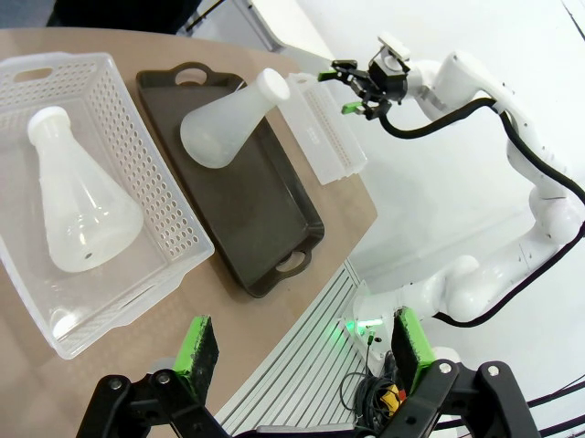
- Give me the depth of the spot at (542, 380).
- 1447 mm
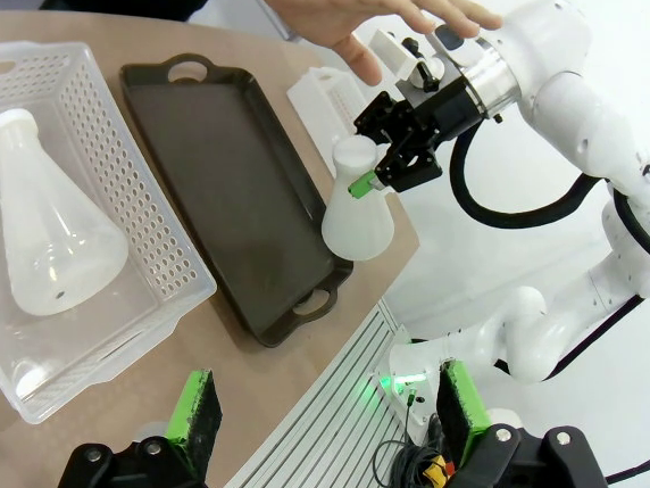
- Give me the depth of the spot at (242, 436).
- 406 mm
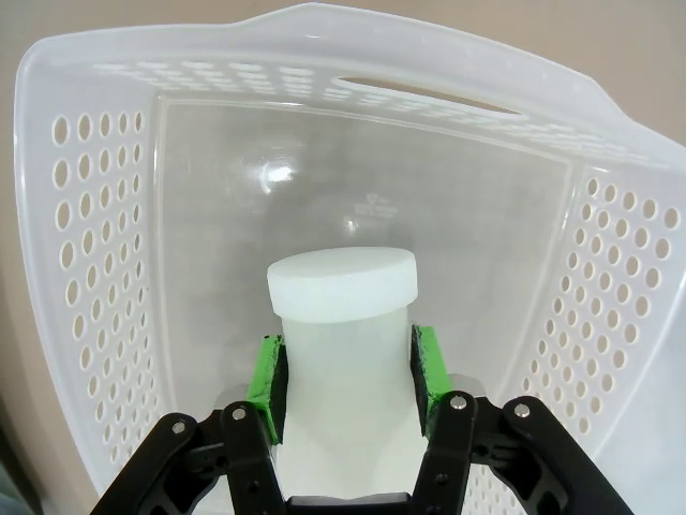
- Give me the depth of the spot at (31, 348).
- 170 mm
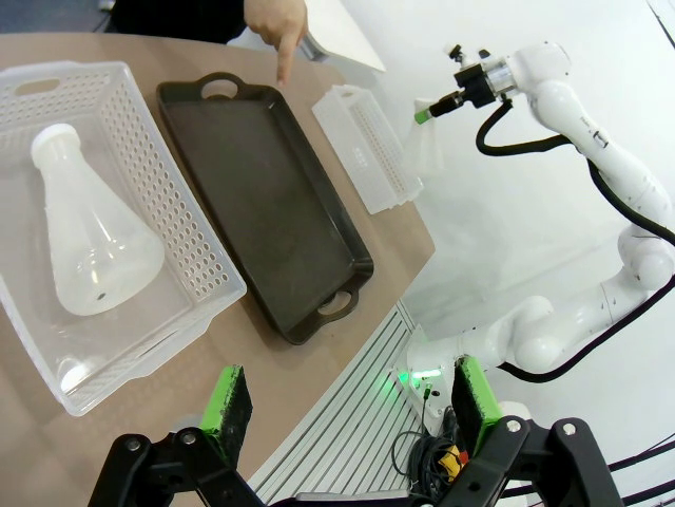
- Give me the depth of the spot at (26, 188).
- 276 mm
